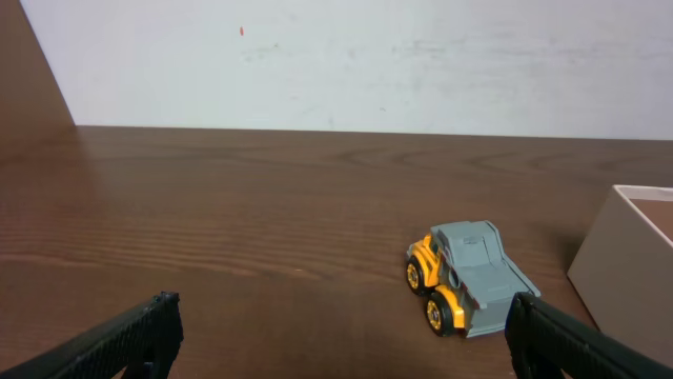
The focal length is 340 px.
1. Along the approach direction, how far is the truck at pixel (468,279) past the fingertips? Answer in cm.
11.9 cm.
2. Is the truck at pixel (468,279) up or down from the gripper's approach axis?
Down.
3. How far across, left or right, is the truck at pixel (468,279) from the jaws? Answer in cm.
Right: 9.2 cm.
